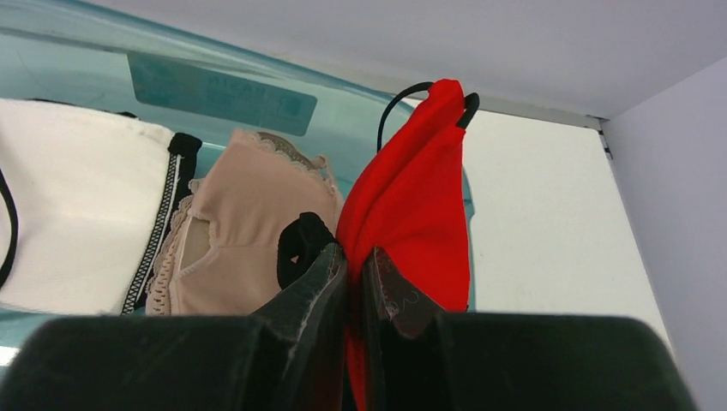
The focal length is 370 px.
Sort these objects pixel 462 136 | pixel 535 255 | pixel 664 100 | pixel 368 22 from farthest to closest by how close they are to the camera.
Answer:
pixel 664 100, pixel 535 255, pixel 368 22, pixel 462 136

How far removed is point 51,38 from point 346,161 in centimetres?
21.2

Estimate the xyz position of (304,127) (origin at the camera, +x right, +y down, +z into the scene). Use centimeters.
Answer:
(-4.4, -6.1, 29.1)

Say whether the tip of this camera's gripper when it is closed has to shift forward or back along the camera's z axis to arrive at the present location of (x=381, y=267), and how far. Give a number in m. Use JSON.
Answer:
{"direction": "back", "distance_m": 0.038}

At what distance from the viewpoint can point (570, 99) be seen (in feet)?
1.64

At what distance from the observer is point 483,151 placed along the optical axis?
0.42 meters

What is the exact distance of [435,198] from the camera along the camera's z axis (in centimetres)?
15.0

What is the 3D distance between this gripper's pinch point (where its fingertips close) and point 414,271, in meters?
0.03

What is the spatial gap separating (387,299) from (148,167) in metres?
0.21

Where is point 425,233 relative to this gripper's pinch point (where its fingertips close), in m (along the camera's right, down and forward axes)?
(0.030, -0.006, 0.006)

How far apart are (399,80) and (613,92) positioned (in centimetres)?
30.8

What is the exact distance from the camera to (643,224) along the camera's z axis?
0.51m

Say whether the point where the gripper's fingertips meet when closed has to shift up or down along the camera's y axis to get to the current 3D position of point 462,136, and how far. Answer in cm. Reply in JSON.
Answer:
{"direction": "up", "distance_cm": 4.5}

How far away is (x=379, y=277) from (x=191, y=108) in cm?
23.1

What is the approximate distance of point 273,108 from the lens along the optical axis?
10.77 inches

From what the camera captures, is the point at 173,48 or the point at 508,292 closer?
the point at 173,48

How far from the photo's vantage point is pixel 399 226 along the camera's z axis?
14.2cm

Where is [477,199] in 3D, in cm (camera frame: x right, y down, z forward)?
(12.4, -0.6, 39.6)

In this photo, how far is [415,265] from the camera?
157 millimetres

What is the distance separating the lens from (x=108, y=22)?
0.21 metres

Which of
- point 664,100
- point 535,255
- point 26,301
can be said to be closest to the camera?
point 26,301

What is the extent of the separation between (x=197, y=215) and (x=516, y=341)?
0.21m

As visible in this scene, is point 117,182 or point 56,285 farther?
point 117,182

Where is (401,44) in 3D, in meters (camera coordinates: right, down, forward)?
(0.040, -0.158, 0.365)

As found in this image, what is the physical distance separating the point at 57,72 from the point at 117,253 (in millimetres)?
130

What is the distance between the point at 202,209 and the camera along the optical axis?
21.9cm

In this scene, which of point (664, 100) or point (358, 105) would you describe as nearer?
point (358, 105)
